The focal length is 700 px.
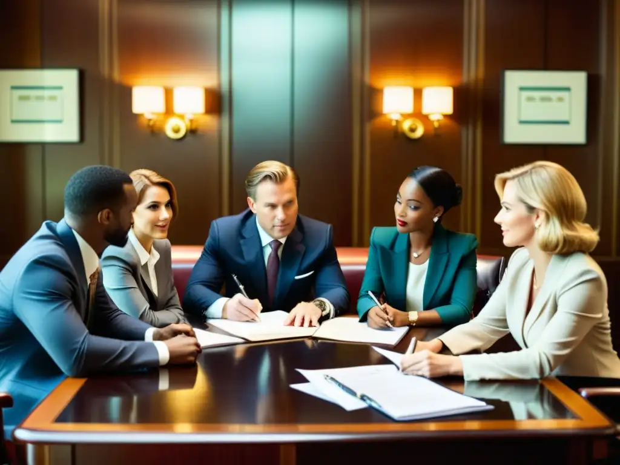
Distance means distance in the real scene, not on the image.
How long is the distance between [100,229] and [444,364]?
3.58ft

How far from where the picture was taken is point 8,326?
208 centimetres

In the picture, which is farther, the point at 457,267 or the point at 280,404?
the point at 457,267

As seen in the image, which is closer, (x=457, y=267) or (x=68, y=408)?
(x=68, y=408)

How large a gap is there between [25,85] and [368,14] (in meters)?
2.99

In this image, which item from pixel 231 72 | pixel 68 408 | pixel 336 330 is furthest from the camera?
pixel 231 72

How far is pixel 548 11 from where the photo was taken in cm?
598

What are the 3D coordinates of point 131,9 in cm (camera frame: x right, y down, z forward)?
(-153, -191, 600)

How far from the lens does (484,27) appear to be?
598 centimetres

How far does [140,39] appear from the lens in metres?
6.01

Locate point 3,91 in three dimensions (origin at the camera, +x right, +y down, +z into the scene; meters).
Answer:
(-2.61, -1.20, 5.98)

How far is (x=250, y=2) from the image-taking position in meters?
6.01

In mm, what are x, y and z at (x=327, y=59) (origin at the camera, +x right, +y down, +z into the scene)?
(154, -1493, 6047)

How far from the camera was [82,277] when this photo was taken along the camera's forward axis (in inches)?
82.9

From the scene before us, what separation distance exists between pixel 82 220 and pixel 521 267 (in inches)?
56.3

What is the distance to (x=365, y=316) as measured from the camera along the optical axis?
285 centimetres

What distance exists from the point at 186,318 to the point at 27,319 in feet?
3.29

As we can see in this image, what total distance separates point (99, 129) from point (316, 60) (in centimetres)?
197

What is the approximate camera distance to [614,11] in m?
5.94

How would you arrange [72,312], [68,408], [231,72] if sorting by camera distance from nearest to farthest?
1. [68,408]
2. [72,312]
3. [231,72]

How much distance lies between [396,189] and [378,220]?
1.02ft

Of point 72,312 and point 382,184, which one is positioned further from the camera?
point 382,184

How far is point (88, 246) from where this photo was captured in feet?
7.00
